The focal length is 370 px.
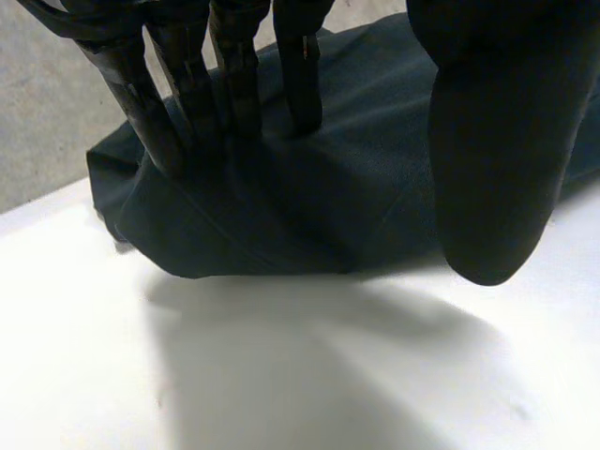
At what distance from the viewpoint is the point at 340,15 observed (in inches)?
27.75

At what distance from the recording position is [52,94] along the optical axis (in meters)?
0.503

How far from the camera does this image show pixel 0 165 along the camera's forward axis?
1.623 feet

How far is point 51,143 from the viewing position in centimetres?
51.8

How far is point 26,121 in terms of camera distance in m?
0.496

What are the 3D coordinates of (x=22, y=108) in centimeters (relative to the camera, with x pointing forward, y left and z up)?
(49.1, 37.4, 16.2)

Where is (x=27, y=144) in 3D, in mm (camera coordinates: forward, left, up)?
(504, 378, 115)

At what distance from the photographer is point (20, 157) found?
504 millimetres

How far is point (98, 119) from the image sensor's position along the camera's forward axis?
0.541 m

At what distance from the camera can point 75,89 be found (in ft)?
1.690

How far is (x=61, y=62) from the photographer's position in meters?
0.499
